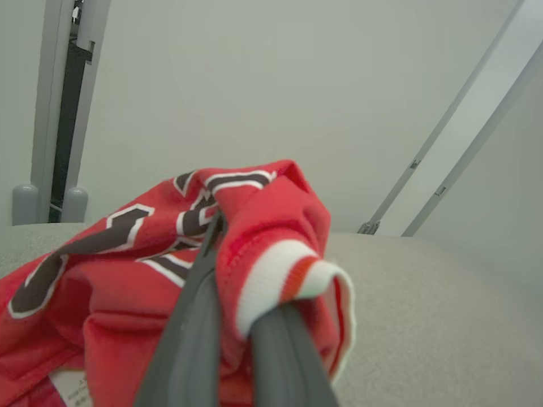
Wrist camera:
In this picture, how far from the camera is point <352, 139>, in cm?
83.3 cm
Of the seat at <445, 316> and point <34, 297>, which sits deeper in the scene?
The seat at <445, 316>
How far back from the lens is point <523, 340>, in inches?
17.2 in
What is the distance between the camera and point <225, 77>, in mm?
519 mm
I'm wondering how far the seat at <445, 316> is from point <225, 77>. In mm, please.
522 mm
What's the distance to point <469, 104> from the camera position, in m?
0.868 m
